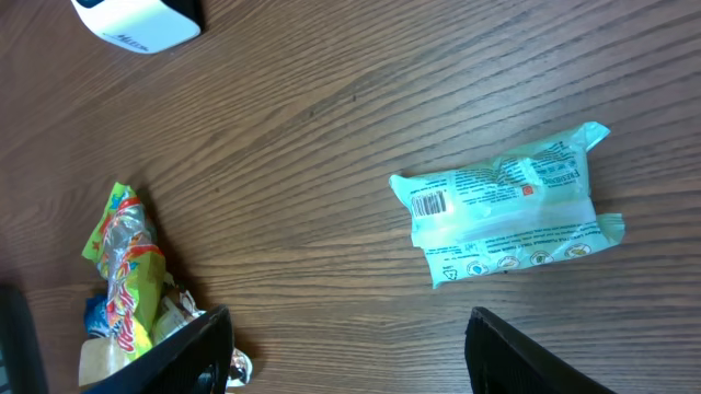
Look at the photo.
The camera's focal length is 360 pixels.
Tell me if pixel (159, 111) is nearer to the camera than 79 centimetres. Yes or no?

Yes

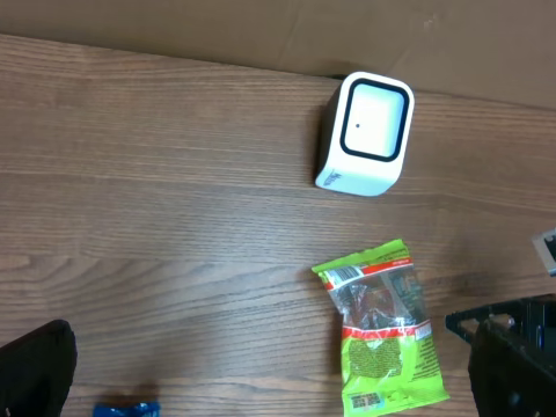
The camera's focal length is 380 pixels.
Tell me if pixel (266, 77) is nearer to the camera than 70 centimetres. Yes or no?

Yes

